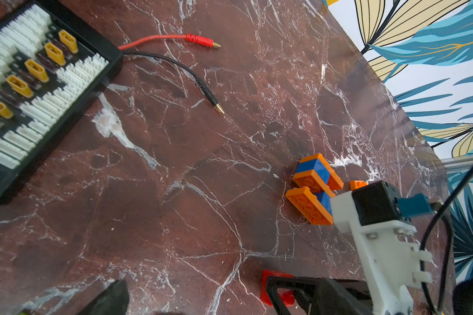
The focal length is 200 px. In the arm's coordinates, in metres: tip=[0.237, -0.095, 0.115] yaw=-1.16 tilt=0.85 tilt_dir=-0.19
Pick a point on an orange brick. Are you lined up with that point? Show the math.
Orange brick: pixel (302, 199)
Going straight down, the gripper lands at: (161, 254)
Error right in the picture ≈ 0.174 m
Error up in the picture ≈ 0.053 m
Picture right, in the arm's axes = (cos(yaw), sin(yaw)) = (cos(-1.16), sin(-1.16)) = (0.399, -0.917)
Picture up, in the arm's axes = (-sin(yaw), cos(yaw)) = (0.917, 0.399)
Move = error right × picture right + error up × picture up = 0.174 × (0.399, -0.917) + 0.053 × (0.917, 0.399) = (0.118, -0.138) m
Goal = tip + move = (0.237, -0.095) + (0.118, -0.138) = (0.355, -0.233) m
Length of the move = √(0.118² + (-0.138)²) = 0.182 m
Lined up (within 0.02 m)? 0.182 ≥ 0.02, so no
